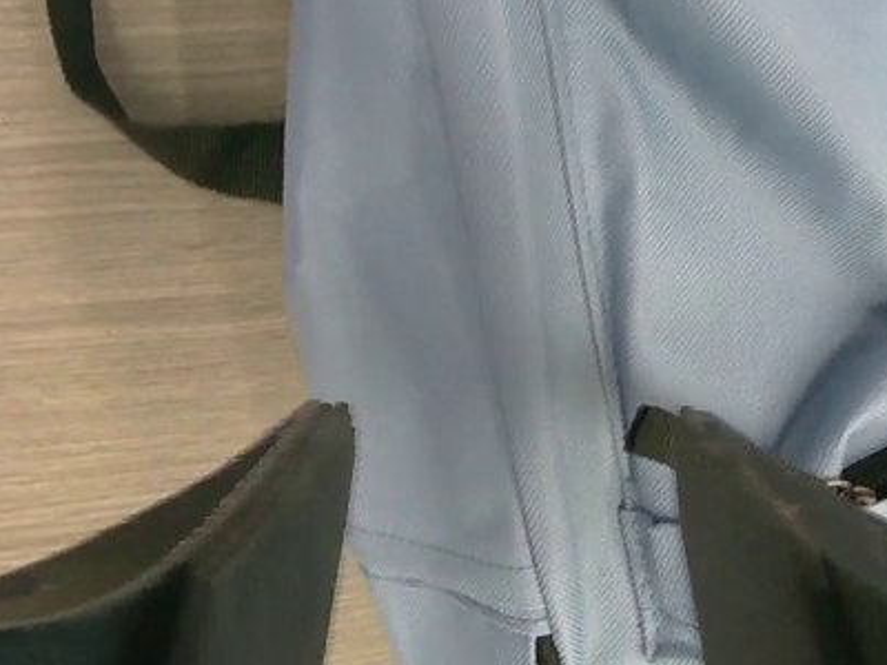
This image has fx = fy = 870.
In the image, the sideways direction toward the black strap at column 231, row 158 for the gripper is left.
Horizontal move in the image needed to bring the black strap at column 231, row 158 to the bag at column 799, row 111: right.
